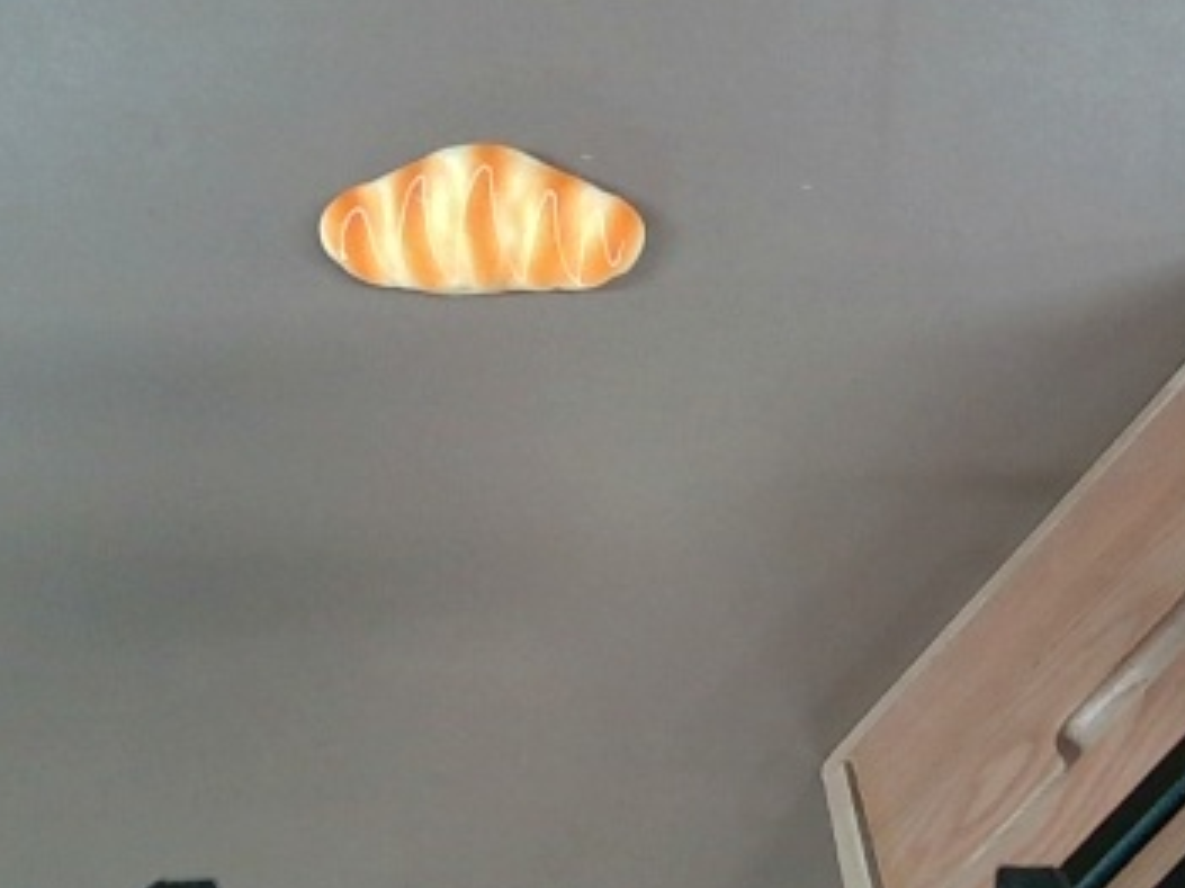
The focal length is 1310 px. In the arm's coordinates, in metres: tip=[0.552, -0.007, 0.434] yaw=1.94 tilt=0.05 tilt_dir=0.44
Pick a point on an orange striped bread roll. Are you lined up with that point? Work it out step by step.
Orange striped bread roll: pixel (481, 217)
Where the gripper would land: (662, 327)
Offset right in the picture ~ -0.074 m
Offset up in the picture ~ 0.050 m
Picture right, in the arm's axes = (cos(yaw), sin(yaw)) = (cos(1.94), sin(1.94)) = (-0.361, 0.933)
Picture up, in the arm's axes = (-sin(yaw), cos(yaw)) = (-0.933, -0.361)
Move = offset right * picture right + offset up * picture up = -0.074 * (-0.361, 0.933) + 0.050 * (-0.933, -0.361) = (-0.020, -0.087) m
Goal = tip + move = (0.552, -0.007) + (-0.020, -0.087) = (0.532, -0.094) m
Length of the move = sqrt((-0.020)**2 + (-0.087)**2) = 0.089 m
Lined up (within 0.02 m)? 0.089 >= 0.02, so no
